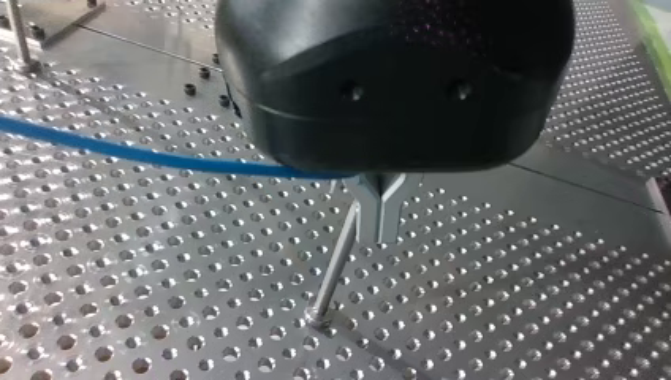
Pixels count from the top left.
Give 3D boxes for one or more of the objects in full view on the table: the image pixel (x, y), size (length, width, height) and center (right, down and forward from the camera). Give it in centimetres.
- metal post: [315, 314], [1.2, 0.9, 9.2], [-0.2, 4.7, 25.6] cm

